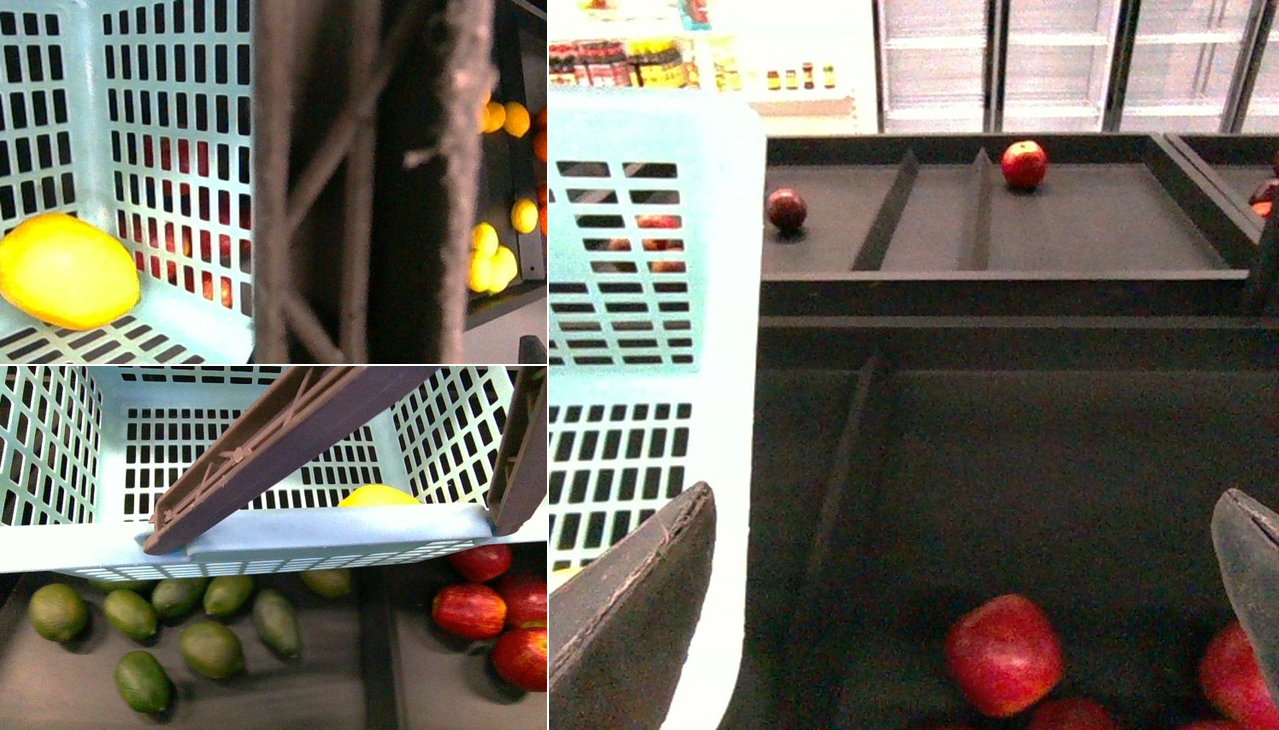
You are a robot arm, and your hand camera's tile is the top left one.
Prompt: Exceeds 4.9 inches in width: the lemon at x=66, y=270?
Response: nope

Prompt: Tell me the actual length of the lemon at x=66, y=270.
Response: Around 3.3 inches long.

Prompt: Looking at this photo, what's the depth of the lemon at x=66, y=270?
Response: Maybe 11.4 inches.

